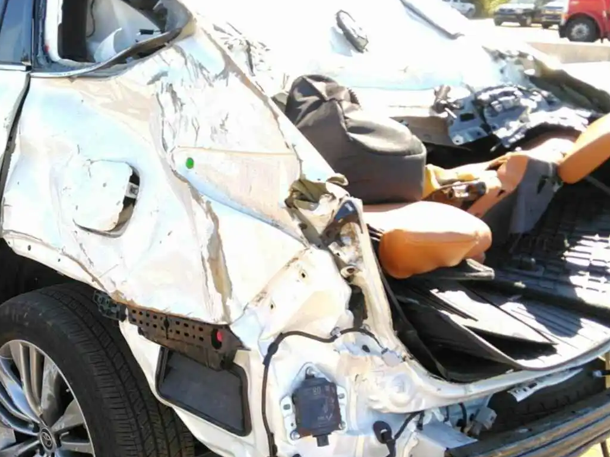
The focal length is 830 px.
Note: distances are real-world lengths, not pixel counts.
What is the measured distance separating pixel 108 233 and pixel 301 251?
548mm

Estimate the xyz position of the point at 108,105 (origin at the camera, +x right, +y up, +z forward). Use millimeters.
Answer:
(-538, 337, 2226)

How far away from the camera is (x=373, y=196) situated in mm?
2547

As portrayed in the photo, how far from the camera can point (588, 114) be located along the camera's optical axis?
374 centimetres

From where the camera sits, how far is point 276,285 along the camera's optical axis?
1.96 meters

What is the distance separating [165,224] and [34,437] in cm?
101

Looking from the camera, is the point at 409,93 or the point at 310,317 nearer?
the point at 310,317

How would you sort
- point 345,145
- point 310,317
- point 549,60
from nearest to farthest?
point 310,317
point 345,145
point 549,60

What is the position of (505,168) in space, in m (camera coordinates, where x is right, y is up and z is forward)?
(0.71, 0.21, 3.03)

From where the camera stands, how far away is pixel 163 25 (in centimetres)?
250

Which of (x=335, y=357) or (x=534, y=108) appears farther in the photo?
(x=534, y=108)

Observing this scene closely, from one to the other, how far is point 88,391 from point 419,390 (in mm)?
896

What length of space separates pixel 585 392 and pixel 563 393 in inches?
3.8

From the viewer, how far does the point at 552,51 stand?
1668 centimetres

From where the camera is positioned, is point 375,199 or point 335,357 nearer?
point 335,357

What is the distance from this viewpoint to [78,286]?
2.46m

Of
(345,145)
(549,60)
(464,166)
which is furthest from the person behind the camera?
(549,60)

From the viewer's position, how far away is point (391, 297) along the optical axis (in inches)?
85.7

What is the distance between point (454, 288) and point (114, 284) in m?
0.98

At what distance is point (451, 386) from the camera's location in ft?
7.07

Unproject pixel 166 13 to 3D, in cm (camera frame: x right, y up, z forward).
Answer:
(-40, 63, 237)

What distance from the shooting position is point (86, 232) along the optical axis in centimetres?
222

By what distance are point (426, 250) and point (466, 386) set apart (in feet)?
1.22
